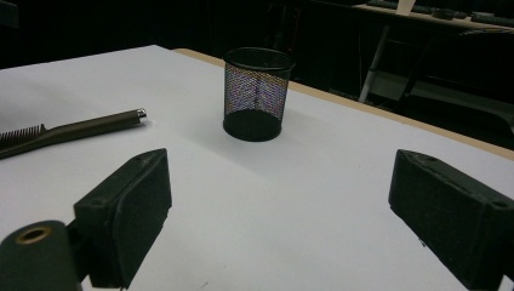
Check the length of the cup located at (250, 127). No need to be exact. Write numbers in words. -> thirteen centimetres
